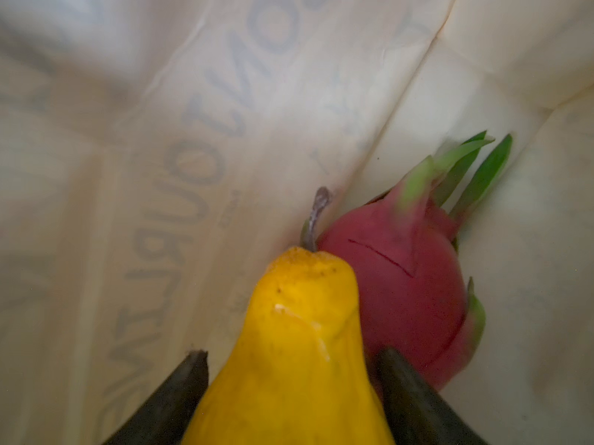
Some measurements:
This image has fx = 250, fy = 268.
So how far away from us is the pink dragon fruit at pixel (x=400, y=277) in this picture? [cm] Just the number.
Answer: 9.8
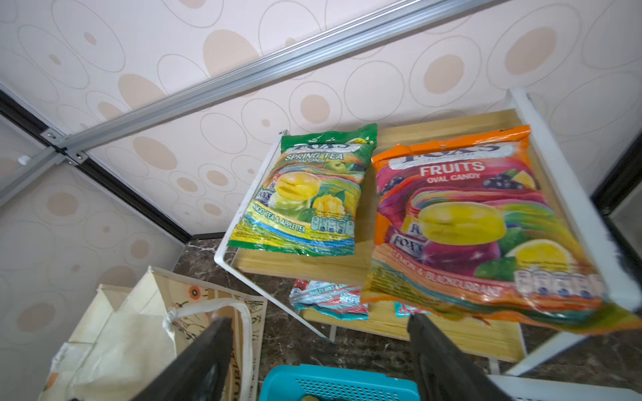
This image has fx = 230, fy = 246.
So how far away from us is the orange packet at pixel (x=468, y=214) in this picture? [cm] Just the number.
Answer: 15.4
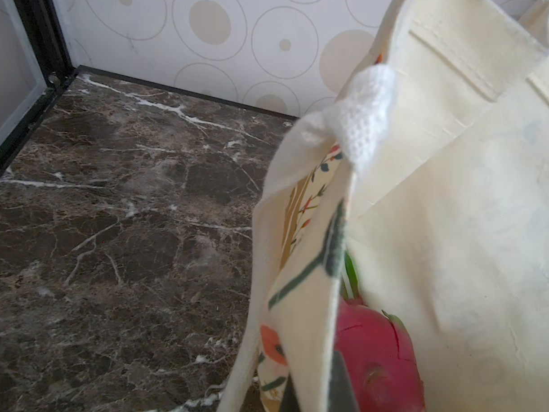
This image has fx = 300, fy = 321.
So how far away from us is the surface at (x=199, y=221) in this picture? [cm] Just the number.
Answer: 37.3
